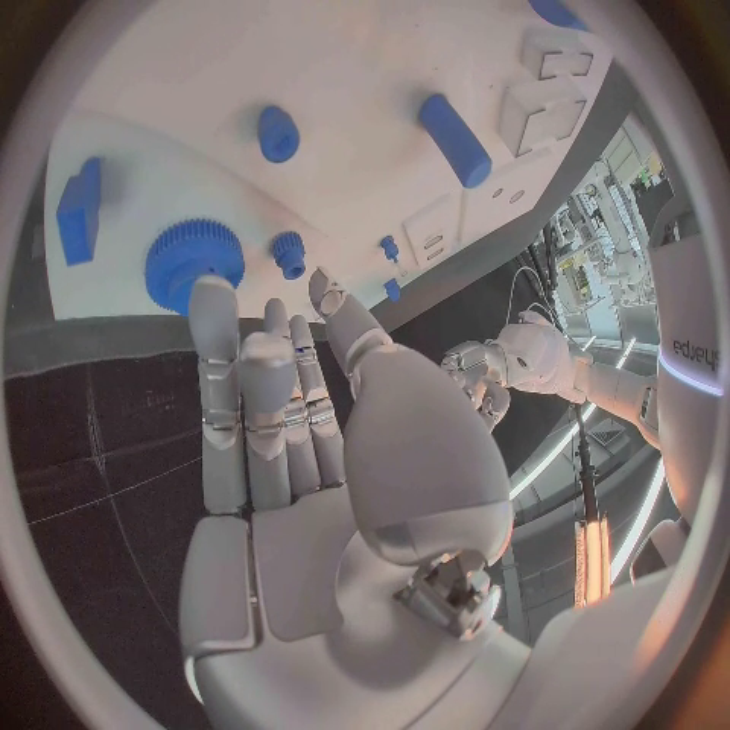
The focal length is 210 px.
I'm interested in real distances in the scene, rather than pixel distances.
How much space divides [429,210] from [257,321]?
19.5 centimetres

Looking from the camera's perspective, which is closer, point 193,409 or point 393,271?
point 393,271

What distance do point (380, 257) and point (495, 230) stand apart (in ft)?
0.727

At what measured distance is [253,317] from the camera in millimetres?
193

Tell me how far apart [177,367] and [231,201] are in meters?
0.643

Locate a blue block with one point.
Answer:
(79, 210)

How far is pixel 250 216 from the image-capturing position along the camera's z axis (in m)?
0.094

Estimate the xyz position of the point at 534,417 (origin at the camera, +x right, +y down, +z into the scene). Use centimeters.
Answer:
(122.2, 29.4, 108.9)

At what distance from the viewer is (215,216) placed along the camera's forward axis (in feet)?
0.266

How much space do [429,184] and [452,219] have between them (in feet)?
0.246

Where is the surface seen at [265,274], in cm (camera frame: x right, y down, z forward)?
(-7.4, -5.7, 14.7)

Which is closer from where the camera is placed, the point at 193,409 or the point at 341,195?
the point at 341,195

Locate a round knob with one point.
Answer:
(279, 133)

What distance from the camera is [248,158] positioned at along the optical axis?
0.057 meters

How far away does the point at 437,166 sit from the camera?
4.32 inches

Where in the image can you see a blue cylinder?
[457,137]

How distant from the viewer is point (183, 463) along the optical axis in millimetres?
479

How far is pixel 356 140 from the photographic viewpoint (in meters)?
0.072

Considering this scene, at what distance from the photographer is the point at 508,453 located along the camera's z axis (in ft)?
3.558

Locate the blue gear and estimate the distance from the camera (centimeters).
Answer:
[195,263], 8.7 centimeters
